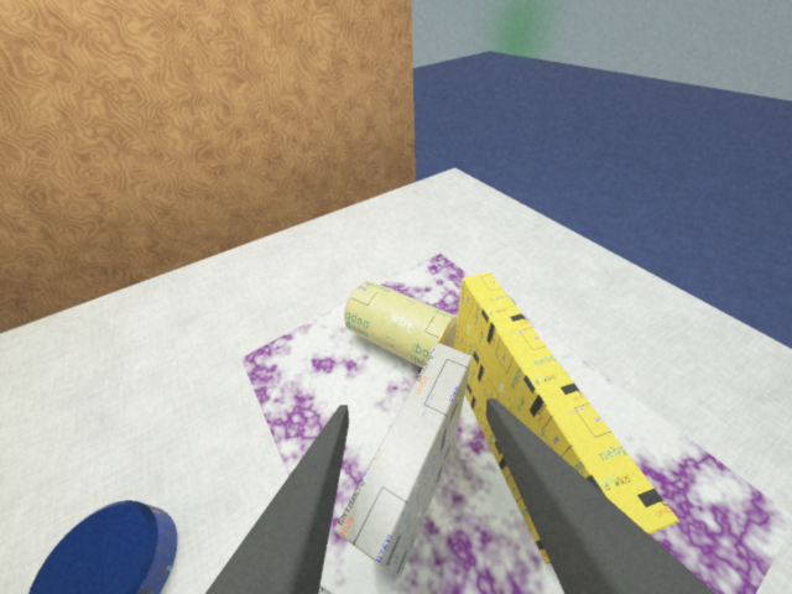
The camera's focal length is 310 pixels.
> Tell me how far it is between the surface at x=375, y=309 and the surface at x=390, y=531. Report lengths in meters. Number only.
0.226
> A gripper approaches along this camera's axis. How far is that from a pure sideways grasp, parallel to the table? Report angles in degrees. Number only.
46
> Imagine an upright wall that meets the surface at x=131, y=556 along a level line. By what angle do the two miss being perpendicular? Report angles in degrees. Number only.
0
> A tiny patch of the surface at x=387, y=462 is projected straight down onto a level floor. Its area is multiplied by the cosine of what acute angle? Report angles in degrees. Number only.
0
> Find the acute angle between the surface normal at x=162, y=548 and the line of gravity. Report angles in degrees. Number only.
89
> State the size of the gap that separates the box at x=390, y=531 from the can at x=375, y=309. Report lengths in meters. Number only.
0.051
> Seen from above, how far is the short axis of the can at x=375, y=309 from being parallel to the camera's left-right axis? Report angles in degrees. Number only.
53
